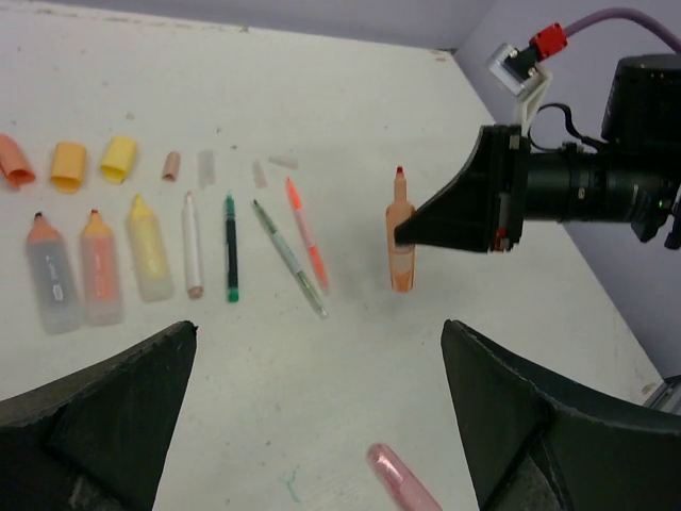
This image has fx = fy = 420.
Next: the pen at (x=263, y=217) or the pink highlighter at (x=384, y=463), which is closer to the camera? The closer one is the pink highlighter.
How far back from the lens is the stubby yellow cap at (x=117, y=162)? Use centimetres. That's 37.9 cm.
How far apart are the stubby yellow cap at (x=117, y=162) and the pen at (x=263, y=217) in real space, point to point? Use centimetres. They're about 14.4 cm apart.
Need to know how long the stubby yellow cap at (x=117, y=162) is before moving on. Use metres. It measures roughly 0.045 m.
